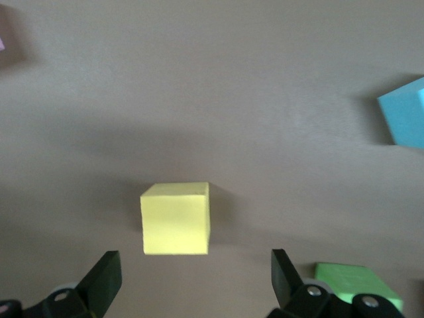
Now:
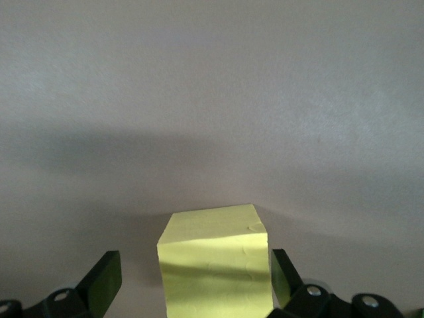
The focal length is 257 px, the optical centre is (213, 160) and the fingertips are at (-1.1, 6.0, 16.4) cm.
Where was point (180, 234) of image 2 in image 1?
[155, 192]
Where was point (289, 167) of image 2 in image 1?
[234, 159]
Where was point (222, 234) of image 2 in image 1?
[180, 194]
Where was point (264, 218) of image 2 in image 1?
[214, 192]
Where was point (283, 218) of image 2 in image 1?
[228, 193]
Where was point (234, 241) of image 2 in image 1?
[186, 198]
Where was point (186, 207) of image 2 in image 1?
[164, 180]
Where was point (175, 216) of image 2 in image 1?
[156, 185]
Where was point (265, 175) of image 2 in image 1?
[218, 163]
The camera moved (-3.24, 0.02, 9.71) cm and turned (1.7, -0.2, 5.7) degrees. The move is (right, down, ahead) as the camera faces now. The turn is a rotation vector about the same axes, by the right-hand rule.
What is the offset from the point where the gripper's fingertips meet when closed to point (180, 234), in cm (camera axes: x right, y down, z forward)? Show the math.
Same point in image 1: (155, 192)
Lens distortion: small
Corrected for the turn = (155, 192) rotated by (-1.7, 0.2, -5.7) degrees = (160, 205)
Parallax in y = 205 - 234 = -29 px
Pixels from centre = 205 - 160 = 45 px
Depth = (focal length * move down - pixels from centre * move ahead) / parallax = (257 * 0.02 - 45 * 9.71) / (-29) = (5.14 - 436.95) / (-29) = -431.81 / (-29) = 14.9 cm
Right of the camera = (x - centre x) * depth / focal length = (180 - 213) * 14.9 / 257 = -1.9 cm
Down from the camera = (y - centre y) * depth / focal length = (234 - 160) * 14.9 / 257 = 4.3 cm
From the fingertips = (right, down, depth) - fingertips = (-1.9, 4.3, 14.9) - (-1.1, 6.0, 16.4) = (-0.8, -1.7, -1.5) cm
Between the fingers? no
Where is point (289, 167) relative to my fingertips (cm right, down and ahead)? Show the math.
Same point in image 1: (234, 159)
Lens distortion: small
Corrected for the turn = (234, 159) rotated by (-1.7, 0.2, -5.7) degrees = (235, 164)
Parallax in x = 235 - 289 = -54 px
Pixels from centre = 235 - 213 = 22 px
Depth = (focal length * move right - pixels from centre * move ahead) / parallax = (257 * (-3.24) - 22 * 9.71) / (-54) = (-832.68 - 213.62) / (-54) = -1046.3 / (-54) = 19.4 cm
Right of the camera = (x - centre x) * depth / focal length = (289 - 213) * 19.4 / 257 = 5.7 cm
Down from the camera = (y - centre y) * depth / focal length = (167 - 160) * 19.4 / 257 = 0.5 cm
From the fingertips = (right, down, depth) - fingertips = (5.7, 0.5, 19.4) - (-1.1, 6.0, 16.4) = (6.8, -5.5, 3.0) cm
Between the fingers? no
